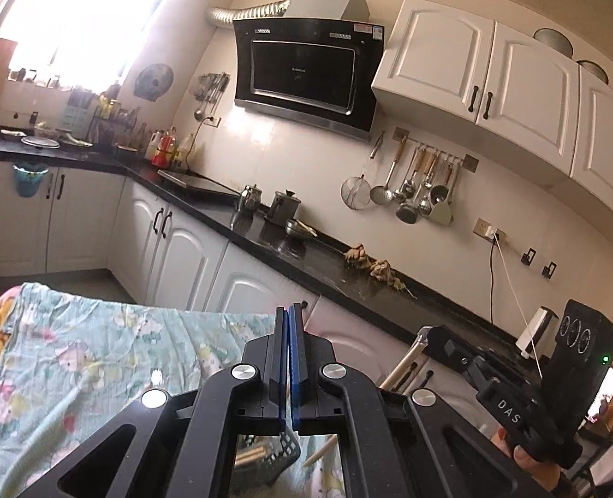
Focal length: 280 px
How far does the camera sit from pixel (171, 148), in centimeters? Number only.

161.5

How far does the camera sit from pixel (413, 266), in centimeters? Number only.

127.1

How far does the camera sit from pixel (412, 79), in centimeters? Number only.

93.4

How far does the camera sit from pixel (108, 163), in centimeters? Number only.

116.3

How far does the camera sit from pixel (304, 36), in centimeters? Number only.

109.9

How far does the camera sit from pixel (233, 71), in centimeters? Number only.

166.6

